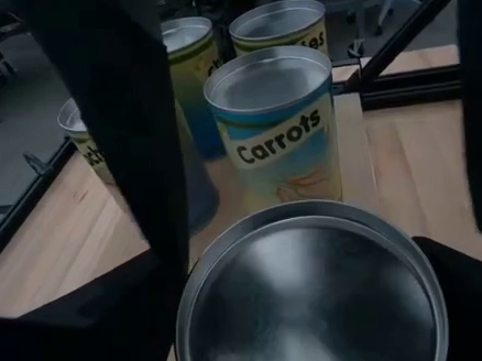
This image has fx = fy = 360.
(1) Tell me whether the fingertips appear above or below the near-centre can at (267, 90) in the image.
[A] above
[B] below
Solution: [B] below
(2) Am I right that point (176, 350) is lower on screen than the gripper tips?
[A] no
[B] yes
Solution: [B] yes
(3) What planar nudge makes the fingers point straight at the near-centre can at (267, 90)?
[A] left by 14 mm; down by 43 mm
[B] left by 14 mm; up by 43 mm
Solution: [B] left by 14 mm; up by 43 mm
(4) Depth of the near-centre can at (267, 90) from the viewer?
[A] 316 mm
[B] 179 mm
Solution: [B] 179 mm
